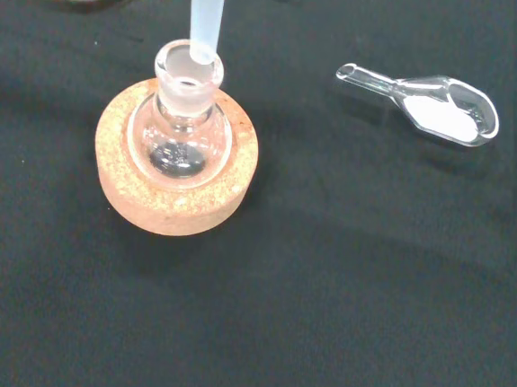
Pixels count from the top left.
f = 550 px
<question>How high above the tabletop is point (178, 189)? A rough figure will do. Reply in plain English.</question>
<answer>Its height is 1 inch.</answer>
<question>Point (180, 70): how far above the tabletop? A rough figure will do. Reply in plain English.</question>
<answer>It's 4 inches up.</answer>
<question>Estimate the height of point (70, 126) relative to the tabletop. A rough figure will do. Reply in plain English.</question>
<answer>Its height is 0 inches.</answer>
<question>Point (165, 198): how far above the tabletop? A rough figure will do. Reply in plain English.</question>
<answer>It's 1 inch up.</answer>
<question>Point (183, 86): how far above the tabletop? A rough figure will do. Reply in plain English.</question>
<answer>It's 3 inches up.</answer>
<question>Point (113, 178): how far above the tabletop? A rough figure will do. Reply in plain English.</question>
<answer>It's 1 inch up.</answer>
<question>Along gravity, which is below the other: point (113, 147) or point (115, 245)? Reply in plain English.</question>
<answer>Point (115, 245) is lower.</answer>
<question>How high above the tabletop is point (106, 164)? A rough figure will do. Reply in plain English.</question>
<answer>It's 1 inch up.</answer>
